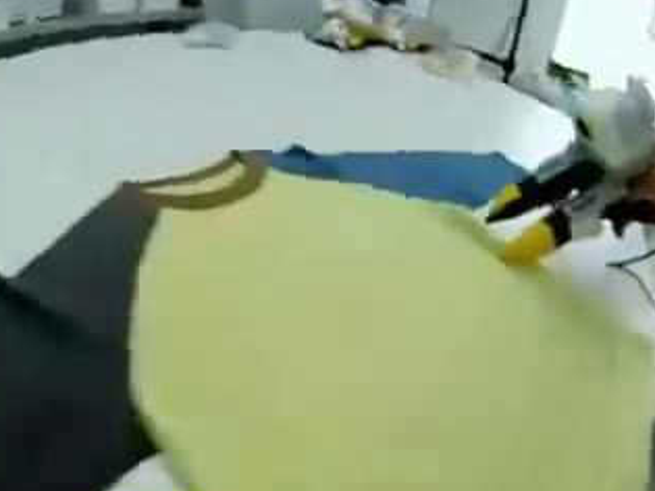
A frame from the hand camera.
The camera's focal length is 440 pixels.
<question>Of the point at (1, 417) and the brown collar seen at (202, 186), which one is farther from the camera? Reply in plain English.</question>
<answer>The brown collar seen at (202, 186), by depth.</answer>
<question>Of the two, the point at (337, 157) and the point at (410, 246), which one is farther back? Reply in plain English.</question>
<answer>The point at (337, 157) is further away.</answer>
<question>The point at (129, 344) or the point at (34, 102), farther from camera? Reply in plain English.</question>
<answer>Probably the point at (34, 102).</answer>
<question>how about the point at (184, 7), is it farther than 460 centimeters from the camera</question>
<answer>no</answer>
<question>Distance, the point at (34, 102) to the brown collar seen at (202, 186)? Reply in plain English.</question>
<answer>My estimate is 34.4 centimeters.</answer>
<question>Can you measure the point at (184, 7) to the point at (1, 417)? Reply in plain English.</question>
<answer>That's roughly 261.1 centimeters.</answer>
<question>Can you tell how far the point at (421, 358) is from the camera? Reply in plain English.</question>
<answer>Roughly 25.0 centimeters from the viewpoint.</answer>
